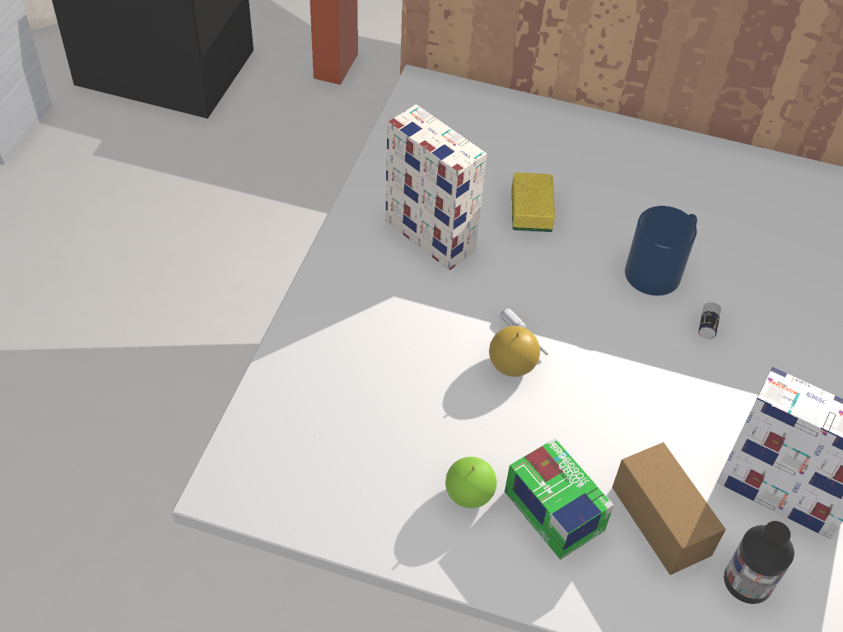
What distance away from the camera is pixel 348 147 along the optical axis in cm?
308.9

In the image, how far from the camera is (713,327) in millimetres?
1612

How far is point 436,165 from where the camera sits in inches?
61.53

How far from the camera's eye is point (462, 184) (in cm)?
156.2

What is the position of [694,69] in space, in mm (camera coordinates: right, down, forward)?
(449, -405, 1823)

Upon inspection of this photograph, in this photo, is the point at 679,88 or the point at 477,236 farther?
the point at 679,88

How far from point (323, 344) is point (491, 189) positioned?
0.414 meters

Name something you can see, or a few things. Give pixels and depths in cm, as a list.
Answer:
- mug (658,261): 162.1 cm
- box (558,498): 137.4 cm

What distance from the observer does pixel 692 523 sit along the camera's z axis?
1.355m

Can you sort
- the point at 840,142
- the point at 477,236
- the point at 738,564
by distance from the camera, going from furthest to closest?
the point at 840,142 → the point at 477,236 → the point at 738,564

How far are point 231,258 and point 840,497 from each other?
70.81 inches

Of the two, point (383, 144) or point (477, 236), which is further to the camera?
point (383, 144)

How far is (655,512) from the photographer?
4.490 ft

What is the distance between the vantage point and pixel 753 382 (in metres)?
1.584

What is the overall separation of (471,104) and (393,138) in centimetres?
37.3

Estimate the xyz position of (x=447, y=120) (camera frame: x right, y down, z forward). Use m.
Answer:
(0.045, -0.337, 1.910)

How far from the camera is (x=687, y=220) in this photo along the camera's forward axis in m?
1.643

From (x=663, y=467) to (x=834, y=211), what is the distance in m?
0.655
